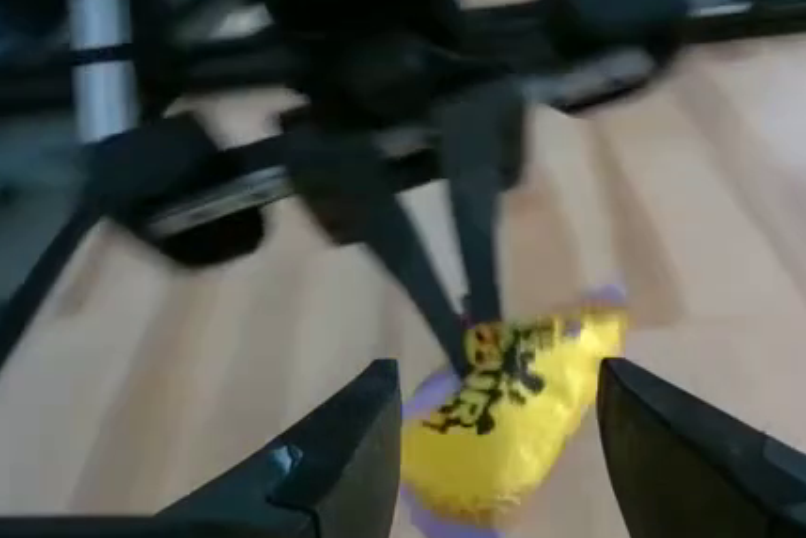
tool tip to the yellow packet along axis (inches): 1
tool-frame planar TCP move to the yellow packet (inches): left: 0 and down: 1
